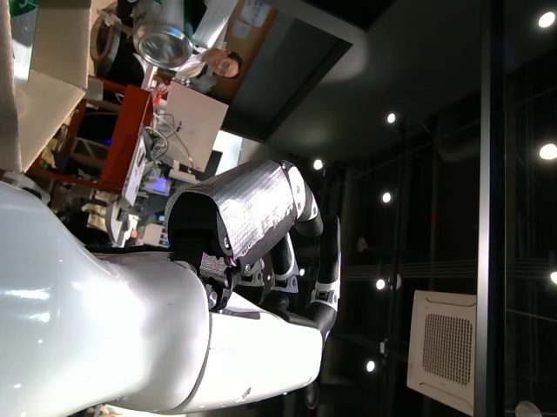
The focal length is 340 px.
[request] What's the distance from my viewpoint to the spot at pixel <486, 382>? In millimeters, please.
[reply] 501mm
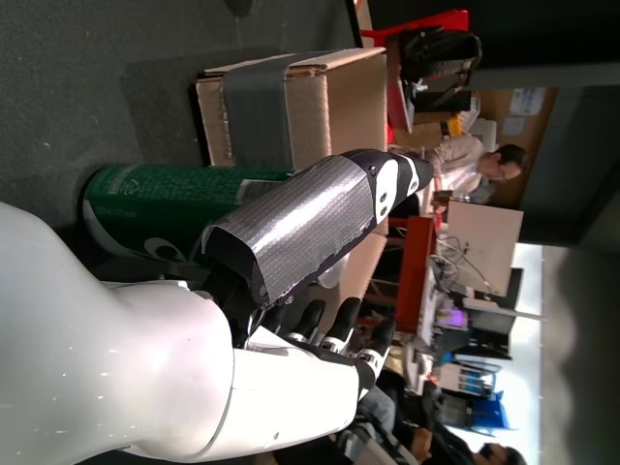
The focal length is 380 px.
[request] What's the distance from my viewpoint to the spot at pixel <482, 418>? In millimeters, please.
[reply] 3987mm
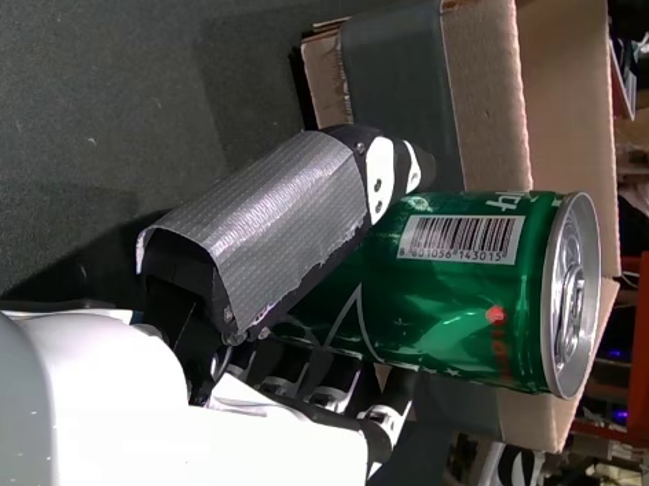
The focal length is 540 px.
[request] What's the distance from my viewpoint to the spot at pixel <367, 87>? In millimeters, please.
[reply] 231mm
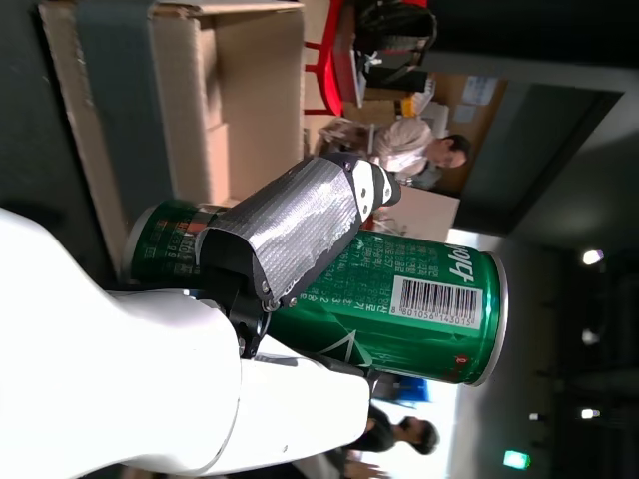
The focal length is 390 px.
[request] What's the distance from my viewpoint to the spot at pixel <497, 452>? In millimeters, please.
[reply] 4034mm
